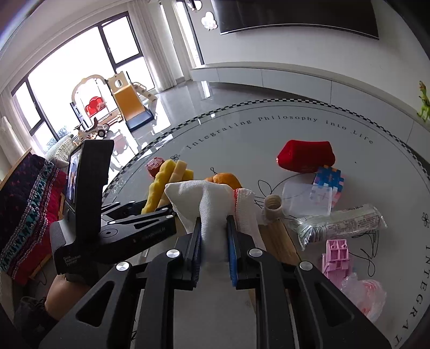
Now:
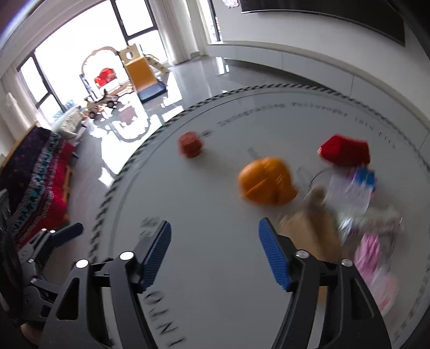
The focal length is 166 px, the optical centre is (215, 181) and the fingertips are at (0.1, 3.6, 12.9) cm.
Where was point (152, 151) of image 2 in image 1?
[128, 178]
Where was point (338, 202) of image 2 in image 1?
[298, 209]
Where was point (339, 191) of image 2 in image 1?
[299, 198]
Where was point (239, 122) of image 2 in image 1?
[208, 142]
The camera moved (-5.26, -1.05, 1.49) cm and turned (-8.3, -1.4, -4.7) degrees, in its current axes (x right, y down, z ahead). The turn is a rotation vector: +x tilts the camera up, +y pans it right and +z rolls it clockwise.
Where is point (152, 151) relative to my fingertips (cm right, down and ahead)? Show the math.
In image 1: (128, 178)
Lens distortion: too large to triangulate
Depth ≈ 31.0 cm
Right of the camera ≈ -12.6 cm
Down from the camera ≈ -5.9 cm
Offset = (right, down, depth) - fingertips = (-12.6, -5.9, 31.0) - (0.1, 3.6, 12.9) = (-12.7, -9.5, 18.1) cm
Between the fingers? no
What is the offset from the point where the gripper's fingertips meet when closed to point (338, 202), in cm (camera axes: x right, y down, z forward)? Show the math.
In image 1: (298, 209)
Lens distortion: too large to triangulate
Depth ≈ 17.7 cm
Right of the camera ≈ 16.6 cm
Down from the camera ≈ 2.9 cm
Offset = (right, down, depth) - fingertips = (16.6, 2.9, 17.7) - (0.1, 3.6, 12.9) = (16.5, -0.7, 4.8) cm
Between the fingers? no
